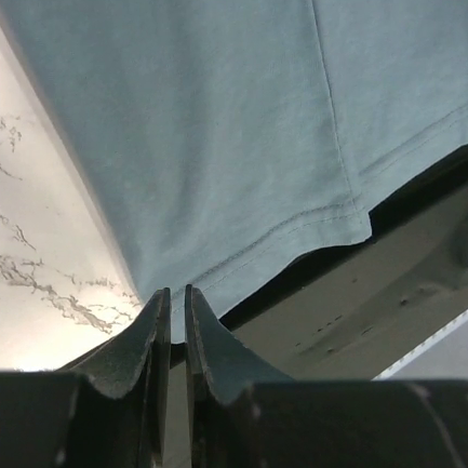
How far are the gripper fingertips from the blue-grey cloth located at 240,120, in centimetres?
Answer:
7.8
